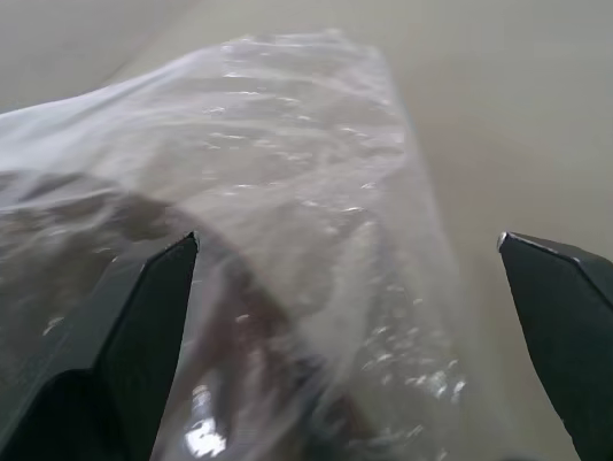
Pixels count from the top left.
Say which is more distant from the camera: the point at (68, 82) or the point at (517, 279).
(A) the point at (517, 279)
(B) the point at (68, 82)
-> (B) the point at (68, 82)
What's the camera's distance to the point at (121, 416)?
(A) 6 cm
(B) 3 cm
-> (A) 6 cm
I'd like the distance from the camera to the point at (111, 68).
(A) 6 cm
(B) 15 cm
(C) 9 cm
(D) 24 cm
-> (D) 24 cm
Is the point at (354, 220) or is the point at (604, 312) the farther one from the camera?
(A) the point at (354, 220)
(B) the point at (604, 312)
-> (A) the point at (354, 220)
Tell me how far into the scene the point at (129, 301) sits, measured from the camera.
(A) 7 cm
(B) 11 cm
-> (A) 7 cm
